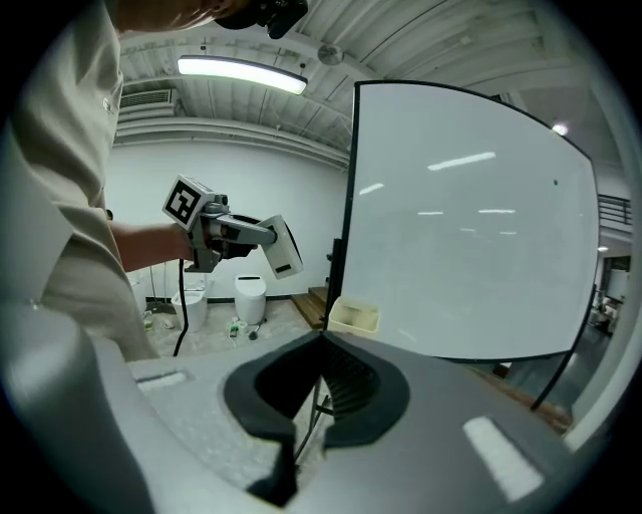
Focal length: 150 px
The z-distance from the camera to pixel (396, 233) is 14.7 inches.
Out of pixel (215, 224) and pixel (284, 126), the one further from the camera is pixel (284, 126).
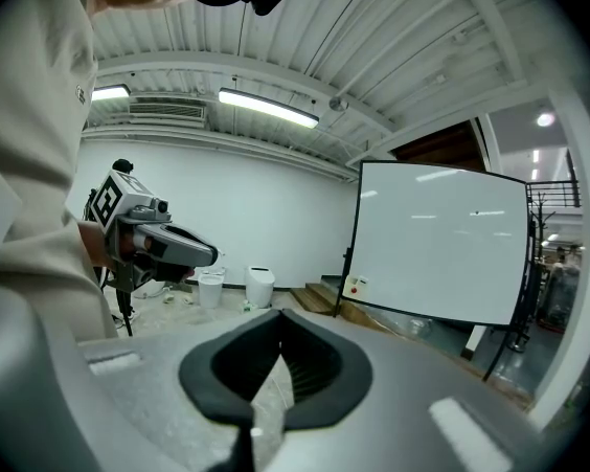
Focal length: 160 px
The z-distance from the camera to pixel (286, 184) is 116.7 inches.
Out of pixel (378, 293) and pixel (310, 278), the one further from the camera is pixel (310, 278).
